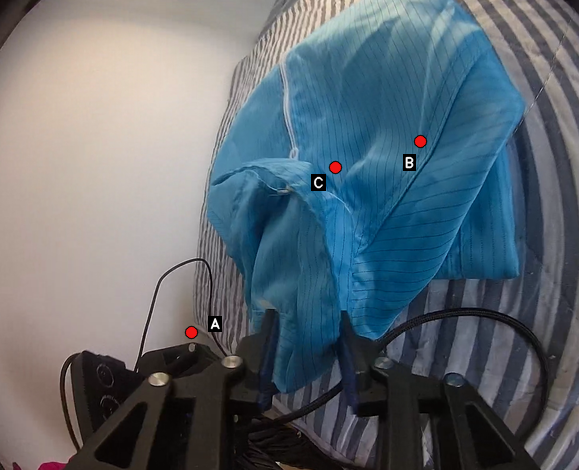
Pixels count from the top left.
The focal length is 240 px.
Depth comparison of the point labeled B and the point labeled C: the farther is the point labeled C.
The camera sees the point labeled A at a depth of fifty-four centimetres.
